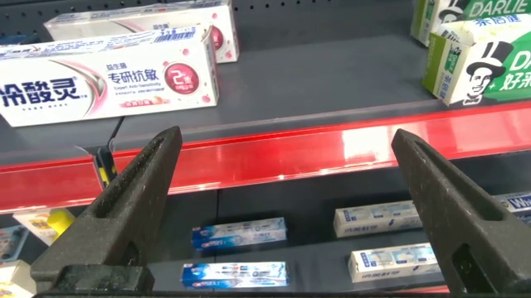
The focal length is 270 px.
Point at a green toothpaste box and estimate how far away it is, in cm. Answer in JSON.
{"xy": [478, 69], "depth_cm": 19.9}
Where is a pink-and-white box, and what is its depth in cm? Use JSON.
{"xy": [70, 26], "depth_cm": 27.4}
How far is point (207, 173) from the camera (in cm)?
21.9
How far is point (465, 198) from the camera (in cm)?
8.8
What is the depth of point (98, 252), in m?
0.067
